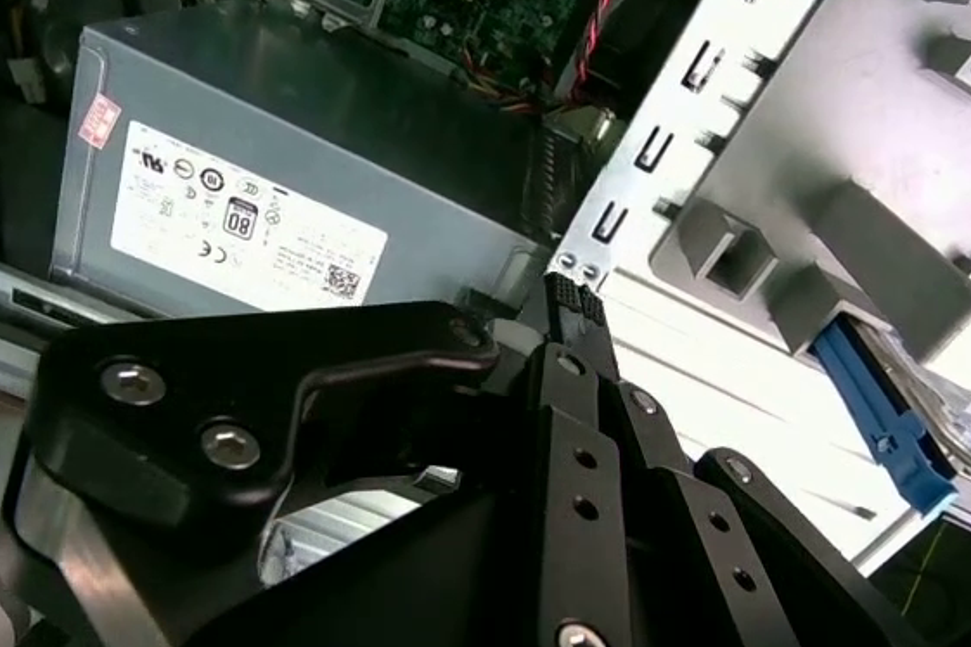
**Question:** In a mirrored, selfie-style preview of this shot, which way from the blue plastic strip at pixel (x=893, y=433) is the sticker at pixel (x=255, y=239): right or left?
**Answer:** right

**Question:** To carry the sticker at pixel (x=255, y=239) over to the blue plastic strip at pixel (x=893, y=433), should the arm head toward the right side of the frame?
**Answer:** yes

